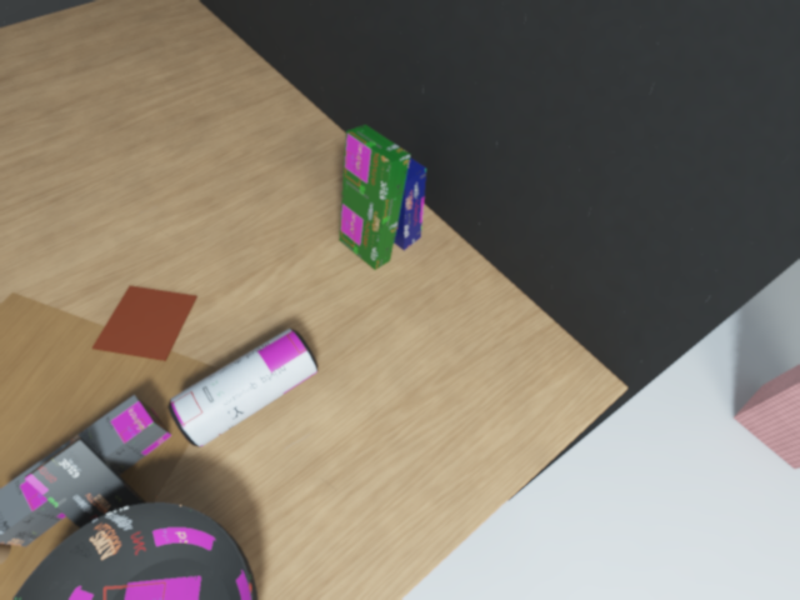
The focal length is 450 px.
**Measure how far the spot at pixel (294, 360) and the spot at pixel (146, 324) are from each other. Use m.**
0.198

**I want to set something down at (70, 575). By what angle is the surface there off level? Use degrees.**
66

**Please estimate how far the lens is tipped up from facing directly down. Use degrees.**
33

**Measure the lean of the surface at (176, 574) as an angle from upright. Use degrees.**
90

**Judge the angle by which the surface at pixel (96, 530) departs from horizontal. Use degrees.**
83

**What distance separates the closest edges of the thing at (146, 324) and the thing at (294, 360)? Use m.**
0.067

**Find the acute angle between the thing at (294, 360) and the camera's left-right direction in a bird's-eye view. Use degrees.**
37

